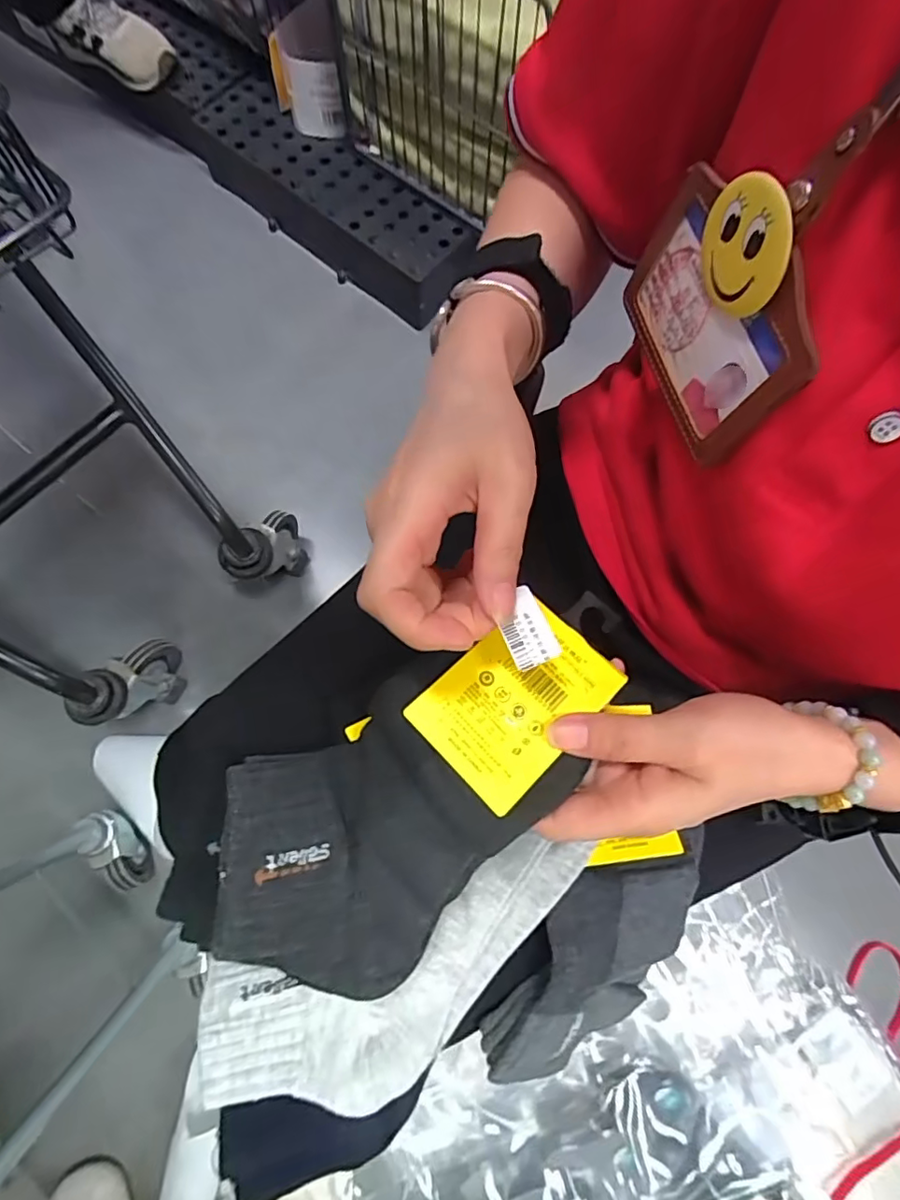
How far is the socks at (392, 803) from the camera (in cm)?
24.7
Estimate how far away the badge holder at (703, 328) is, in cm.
22.6
